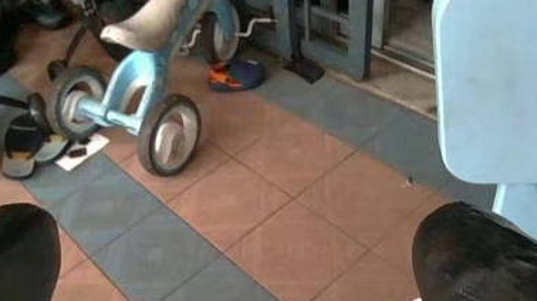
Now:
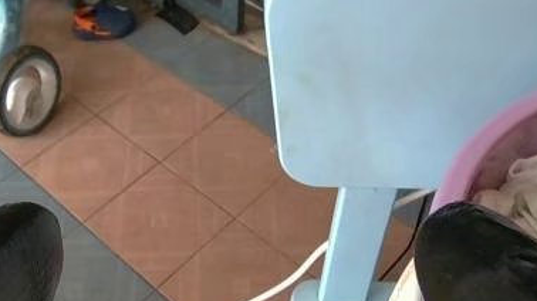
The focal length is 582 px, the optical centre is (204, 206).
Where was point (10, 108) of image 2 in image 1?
[158, 150]
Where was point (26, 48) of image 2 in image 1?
[174, 97]
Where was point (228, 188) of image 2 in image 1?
[360, 221]
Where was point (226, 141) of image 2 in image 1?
[357, 178]
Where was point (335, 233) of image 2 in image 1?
hidden
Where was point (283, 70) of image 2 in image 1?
[451, 71]
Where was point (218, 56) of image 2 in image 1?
[344, 101]
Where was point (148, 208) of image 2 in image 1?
[284, 239]
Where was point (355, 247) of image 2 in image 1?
hidden
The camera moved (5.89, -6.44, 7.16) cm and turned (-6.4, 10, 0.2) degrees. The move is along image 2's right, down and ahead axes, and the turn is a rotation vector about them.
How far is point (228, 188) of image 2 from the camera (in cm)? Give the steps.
In image 1: (360, 221)
Lens distortion: small
With the camera's turn undone = (360, 221) rotated by (6.4, -10, -0.2) degrees = (255, 156)
Shift in y = 156 − 188 = -32 px
Pixels from centre = 156 − 206 = -50 px
Depth = (focal length × move down − pixels from centre × move ahead) / shift = (582 × (-6.44) − (-50) × 7.16) / (-32) = (-3748.08 − (-358)) / (-32) = -3390.08 / (-32) = 105.9 cm
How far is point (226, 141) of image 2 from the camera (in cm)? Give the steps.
In image 1: (357, 178)
Lens distortion: small
With the camera's turn undone = (357, 178) rotated by (6.4, -10, -0.2) degrees = (253, 114)
Shift in x = 253 − 226 = 27 px
Pixels from centre = 253 − 204 = 49 px
Depth = (focal length × move right − pixels from centre × move ahead) / shift = (582 × 5.89 − 49 × 7.16) / 27 = (3427.98 − 350.84) / 27 = 3077.14 / 27 = 114.0 cm
